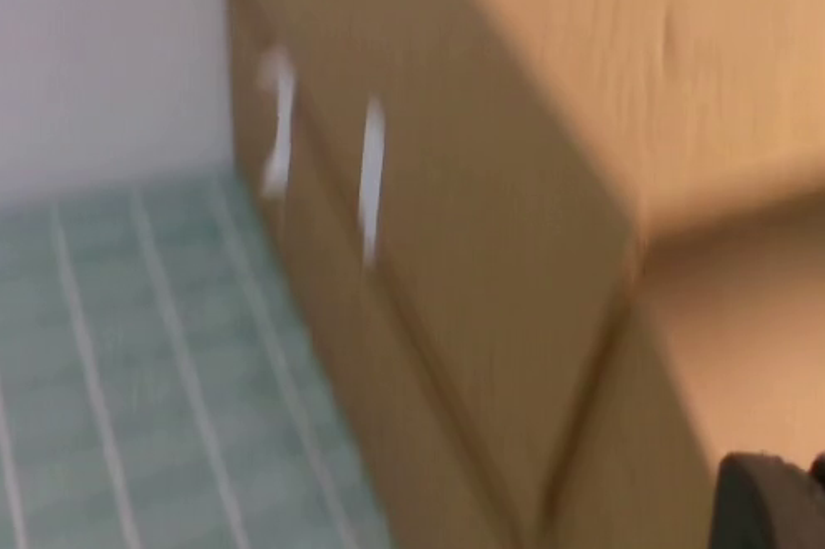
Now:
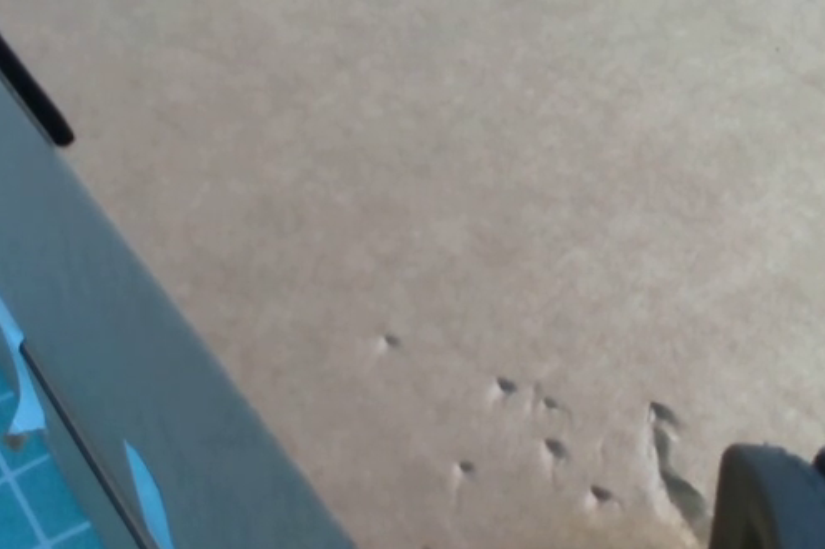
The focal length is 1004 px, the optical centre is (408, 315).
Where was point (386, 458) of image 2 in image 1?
[551, 60]
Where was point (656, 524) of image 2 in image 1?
[670, 100]
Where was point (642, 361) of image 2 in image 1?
[681, 48]
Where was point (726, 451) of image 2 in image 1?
moved
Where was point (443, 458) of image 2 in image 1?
[577, 64]
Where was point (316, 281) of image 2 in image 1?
out of view
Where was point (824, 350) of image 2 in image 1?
[773, 59]
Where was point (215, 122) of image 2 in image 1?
out of view
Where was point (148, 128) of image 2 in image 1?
out of view
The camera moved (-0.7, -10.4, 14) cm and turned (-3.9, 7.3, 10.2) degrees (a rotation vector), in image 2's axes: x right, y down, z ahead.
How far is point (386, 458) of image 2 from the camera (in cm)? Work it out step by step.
In image 1: (551, 60)
Lens distortion: small
Without the rotation = (551, 60) rotated by (3.9, -7.3, -10.2) degrees = (370, -22)
Parallax in y = -22 - 458 = -480 px
Pixels from centre = -22 - 315 = -337 px
Depth = (focal length × move down - pixels from centre × move ahead) / parallax = (1004 × (-10.4) - (-337) × 14) / (-480) = (-10441.6 - (-4718)) / (-480) = -5723.6 / (-480) = 11.9 cm
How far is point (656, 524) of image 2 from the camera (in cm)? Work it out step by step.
In image 1: (670, 100)
Lens distortion: small
Without the rotation = (670, 100) rotated by (3.9, -7.3, -10.2) degrees = (494, 1)
Parallax in y = 1 - 524 = -523 px
Pixels from centre = 1 - 315 = -314 px
Depth = (focal length × move down - pixels from centre × move ahead) / parallax = (1004 × (-10.4) - (-314) × 14) / (-523) = (-10441.6 - (-4396)) / (-523) = -6045.6 / (-523) = 11.6 cm
